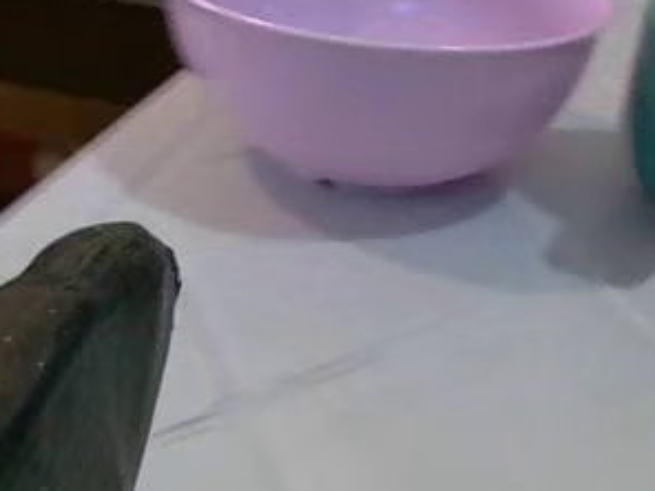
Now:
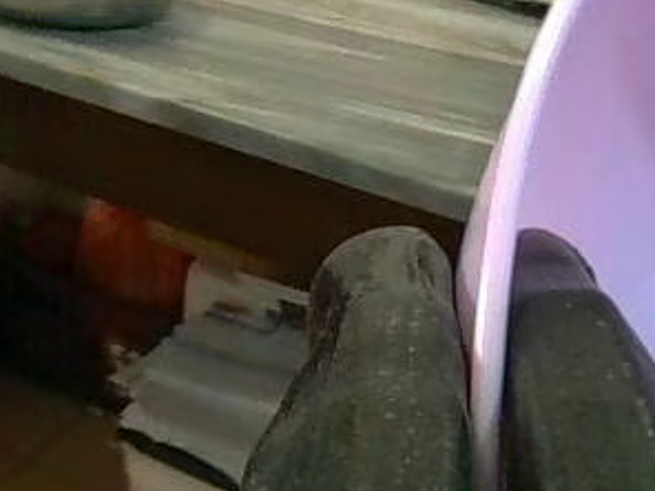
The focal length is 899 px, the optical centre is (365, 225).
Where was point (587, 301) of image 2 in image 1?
on the gripper
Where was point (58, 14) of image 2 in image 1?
out of view
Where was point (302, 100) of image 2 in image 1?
out of view
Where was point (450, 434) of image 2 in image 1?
on the gripper
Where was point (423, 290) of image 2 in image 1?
on the gripper
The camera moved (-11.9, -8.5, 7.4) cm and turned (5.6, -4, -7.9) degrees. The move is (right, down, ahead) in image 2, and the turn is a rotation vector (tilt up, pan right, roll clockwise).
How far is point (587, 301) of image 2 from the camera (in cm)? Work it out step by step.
Match in image 1: it moves with the camera, so can't triangulate
Depth: about 7.4 cm
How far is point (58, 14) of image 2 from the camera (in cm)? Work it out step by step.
Match in image 1: out of view, so can't triangulate
Depth: about 53.2 cm
